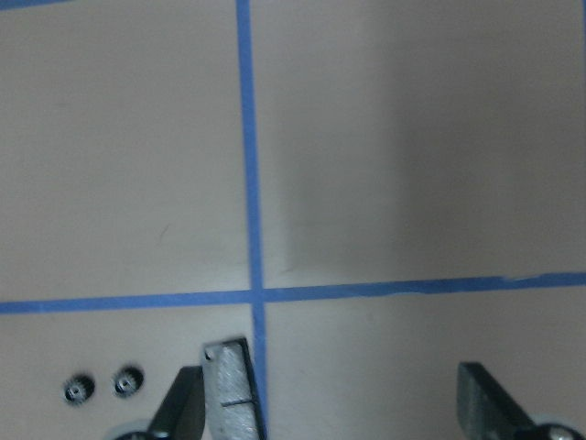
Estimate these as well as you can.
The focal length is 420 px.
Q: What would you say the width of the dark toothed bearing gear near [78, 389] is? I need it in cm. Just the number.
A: 2.5
